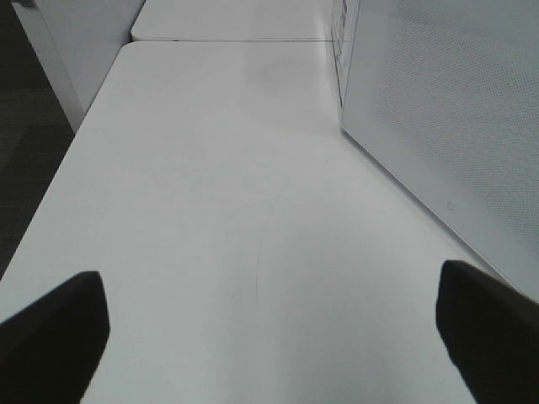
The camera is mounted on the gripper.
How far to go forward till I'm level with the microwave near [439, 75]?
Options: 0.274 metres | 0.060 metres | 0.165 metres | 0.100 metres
0.274 metres
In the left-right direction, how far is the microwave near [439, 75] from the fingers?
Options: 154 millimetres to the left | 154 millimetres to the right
154 millimetres to the right
